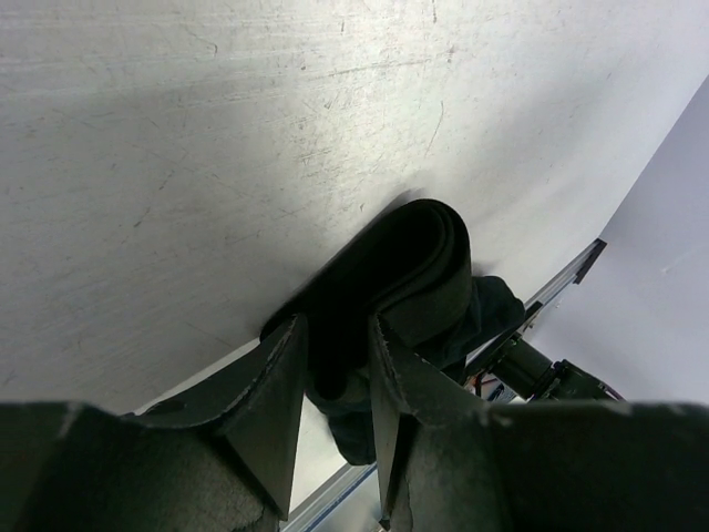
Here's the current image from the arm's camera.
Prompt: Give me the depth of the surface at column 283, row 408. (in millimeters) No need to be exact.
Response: approximately 97 mm

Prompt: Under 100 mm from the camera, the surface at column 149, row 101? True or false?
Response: true

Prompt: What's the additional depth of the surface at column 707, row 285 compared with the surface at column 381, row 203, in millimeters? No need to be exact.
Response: approximately 492 mm

